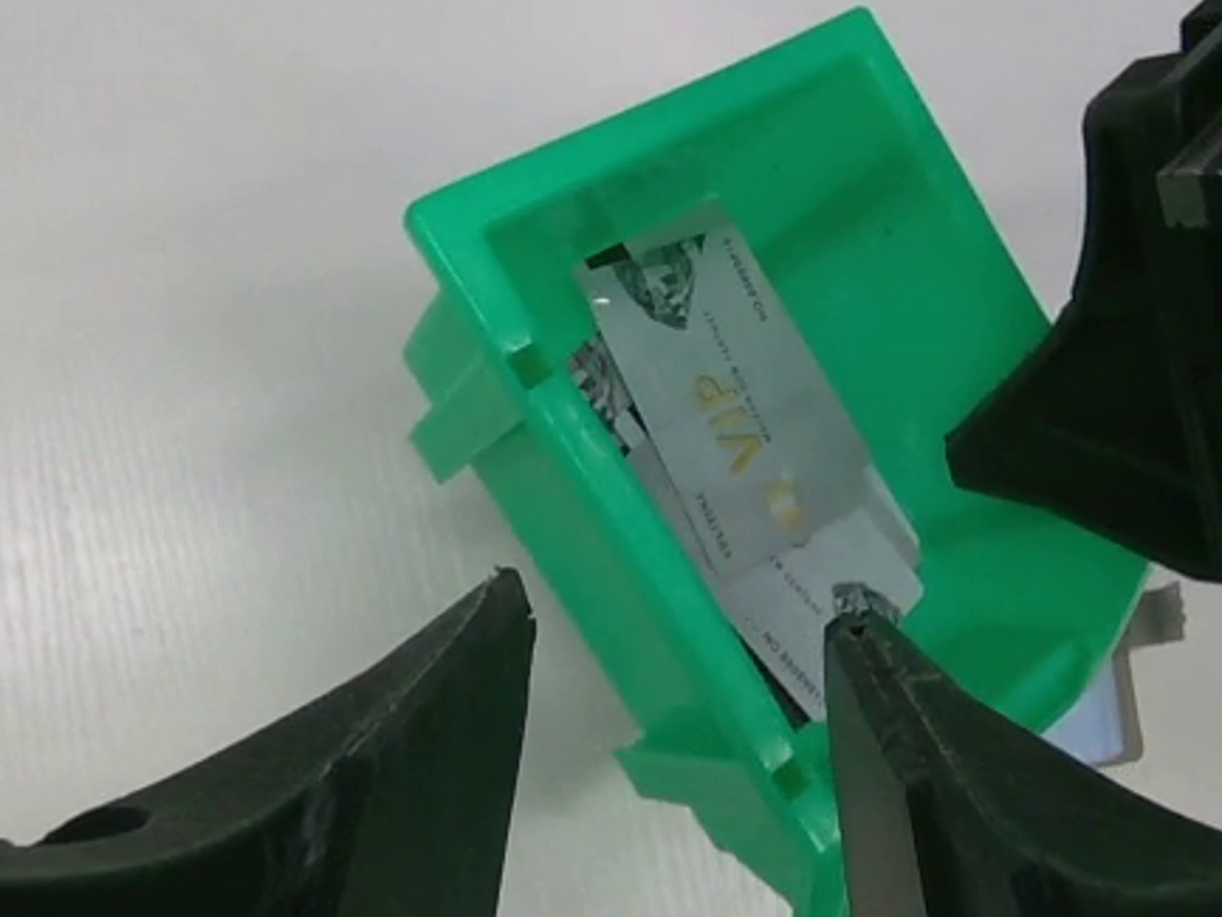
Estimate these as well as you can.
Q: If the left half of the photo were blacked out, could you still see the part of the green bin seen at [811, 139]?
A: Yes.
Q: Would the green bin seen at [811, 139] get closer to the centre if the camera's view shifted right?
A: Yes.
